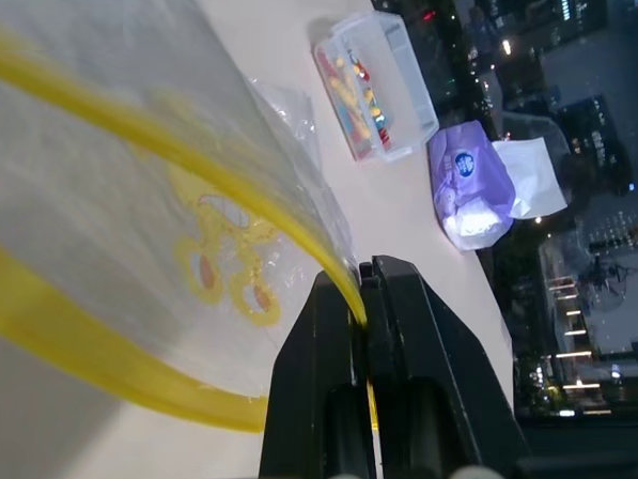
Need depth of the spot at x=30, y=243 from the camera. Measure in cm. Around 10.3 cm.
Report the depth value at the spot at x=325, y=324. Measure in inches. 2.8 in.
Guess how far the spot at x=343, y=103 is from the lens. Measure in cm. The camera is 33.7 cm from the spot at x=343, y=103.
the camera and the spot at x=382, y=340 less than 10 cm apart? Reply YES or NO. YES
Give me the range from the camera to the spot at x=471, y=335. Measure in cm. It's 6.7 cm away.
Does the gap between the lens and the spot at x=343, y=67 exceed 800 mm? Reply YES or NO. NO
